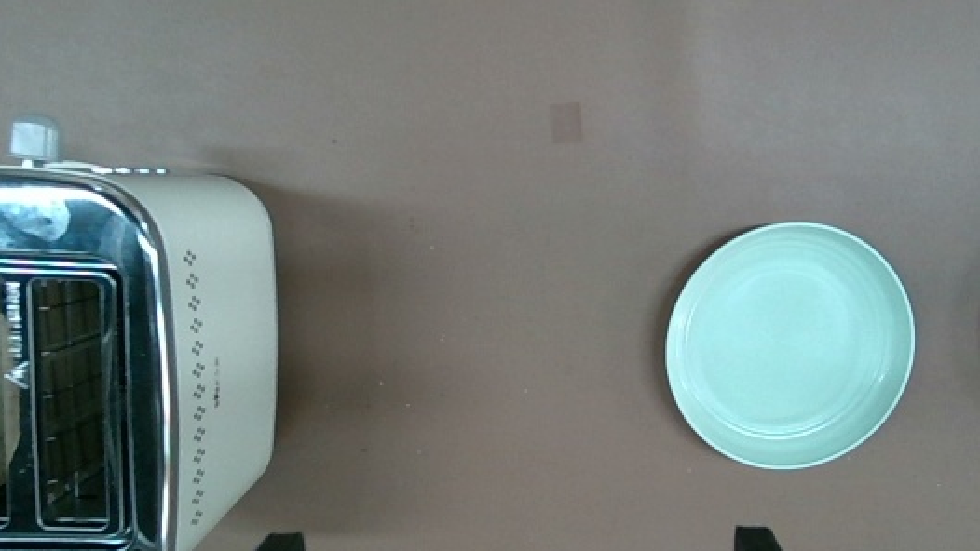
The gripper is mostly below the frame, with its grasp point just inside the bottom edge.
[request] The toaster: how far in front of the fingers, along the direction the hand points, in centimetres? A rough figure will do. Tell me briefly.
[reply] Around 21 centimetres forward.
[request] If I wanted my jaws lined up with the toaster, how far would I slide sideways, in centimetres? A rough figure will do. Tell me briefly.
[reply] Just about 22 centimetres left.
